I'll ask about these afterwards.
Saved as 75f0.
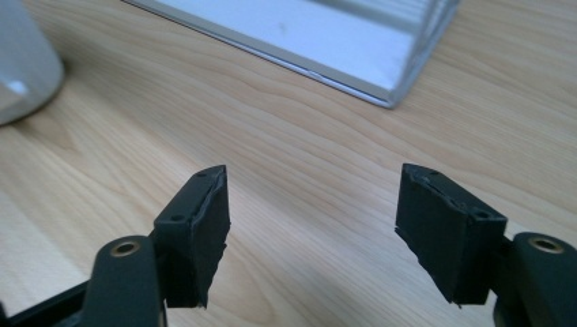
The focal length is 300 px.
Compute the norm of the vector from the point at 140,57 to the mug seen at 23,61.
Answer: 7.2 centimetres.
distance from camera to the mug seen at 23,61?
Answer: 17.8 centimetres.
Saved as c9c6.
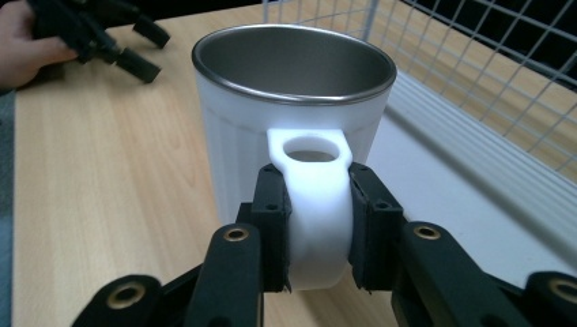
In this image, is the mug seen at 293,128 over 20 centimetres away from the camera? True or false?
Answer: False.
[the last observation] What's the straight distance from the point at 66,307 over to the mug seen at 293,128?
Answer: 19.1 centimetres.
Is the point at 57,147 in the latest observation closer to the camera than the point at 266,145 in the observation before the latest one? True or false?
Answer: False.
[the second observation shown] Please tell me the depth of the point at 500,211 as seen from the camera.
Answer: 23.0 centimetres.
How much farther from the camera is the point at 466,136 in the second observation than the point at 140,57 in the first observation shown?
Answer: 5.4 centimetres.
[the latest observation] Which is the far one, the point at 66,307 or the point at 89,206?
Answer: The point at 89,206.
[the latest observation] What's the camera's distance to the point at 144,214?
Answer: 22.5 centimetres.
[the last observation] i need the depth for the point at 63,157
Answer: 25.6 centimetres.
